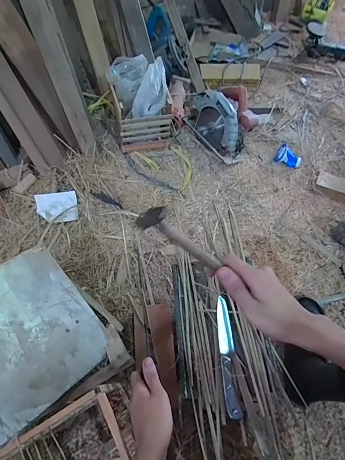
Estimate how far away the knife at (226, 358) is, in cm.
53.7
